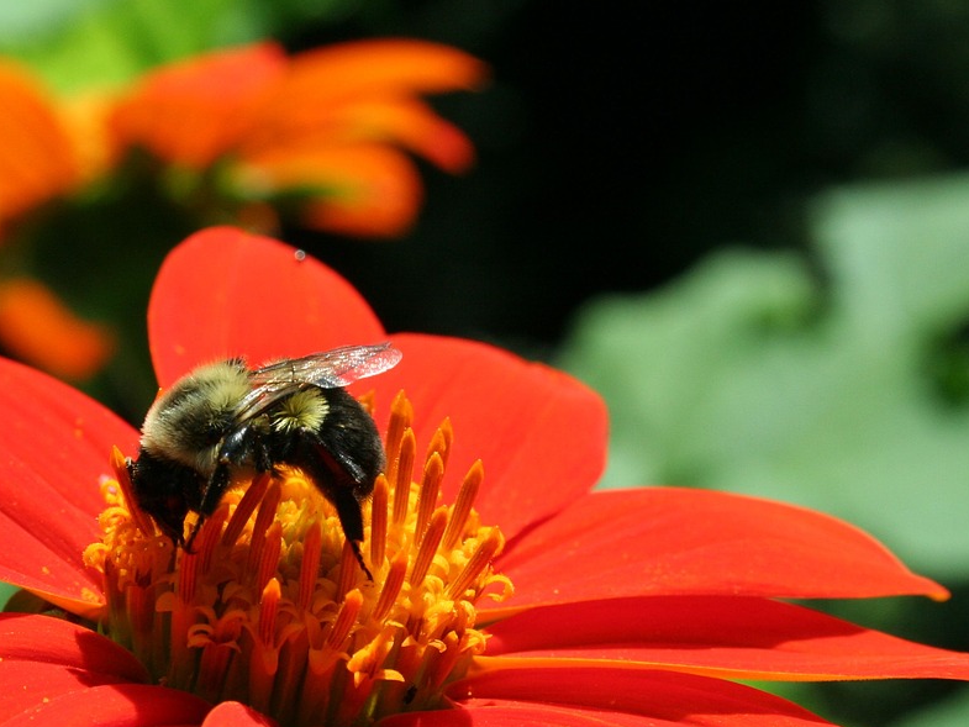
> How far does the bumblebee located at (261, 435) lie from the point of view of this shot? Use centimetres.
~12.6 centimetres
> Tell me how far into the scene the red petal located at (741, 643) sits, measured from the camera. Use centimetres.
~12.5 centimetres
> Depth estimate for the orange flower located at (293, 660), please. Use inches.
~4.8 inches
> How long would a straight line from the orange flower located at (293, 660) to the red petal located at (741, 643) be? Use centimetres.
~2.4 centimetres
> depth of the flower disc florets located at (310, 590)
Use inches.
~4.9 inches
